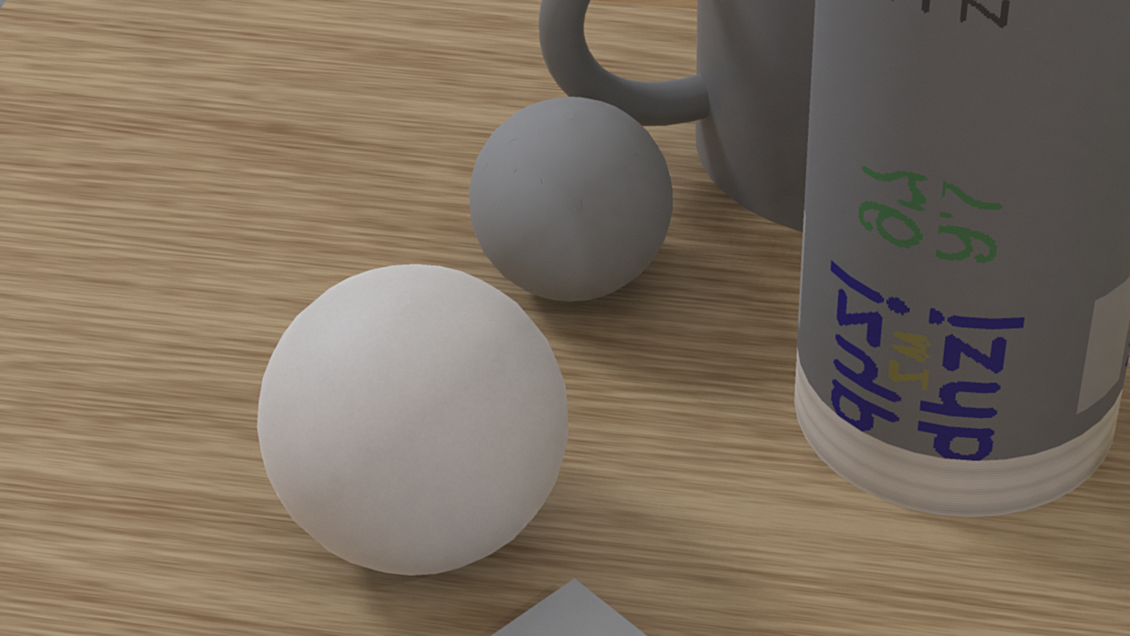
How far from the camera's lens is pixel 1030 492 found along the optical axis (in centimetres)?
42.9

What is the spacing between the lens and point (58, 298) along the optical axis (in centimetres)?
48.8

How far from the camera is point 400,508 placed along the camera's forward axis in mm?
389

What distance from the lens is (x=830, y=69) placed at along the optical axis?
1.278 ft

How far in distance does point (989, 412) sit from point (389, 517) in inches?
4.39

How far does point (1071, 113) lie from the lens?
1.216 feet

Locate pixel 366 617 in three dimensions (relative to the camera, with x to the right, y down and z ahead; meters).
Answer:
(-0.036, 0.055, 0.415)

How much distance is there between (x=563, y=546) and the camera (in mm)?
428

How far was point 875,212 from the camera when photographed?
1.294ft

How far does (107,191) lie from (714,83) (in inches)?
5.54

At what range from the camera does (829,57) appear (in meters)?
0.389

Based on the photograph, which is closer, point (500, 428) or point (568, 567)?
point (500, 428)

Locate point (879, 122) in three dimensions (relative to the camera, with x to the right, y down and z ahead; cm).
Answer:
(5.3, -3.3, 38.3)

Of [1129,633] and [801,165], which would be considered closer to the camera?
[1129,633]

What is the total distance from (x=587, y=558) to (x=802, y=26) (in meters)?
0.121

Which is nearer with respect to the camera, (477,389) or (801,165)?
(477,389)

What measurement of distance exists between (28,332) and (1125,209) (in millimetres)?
229
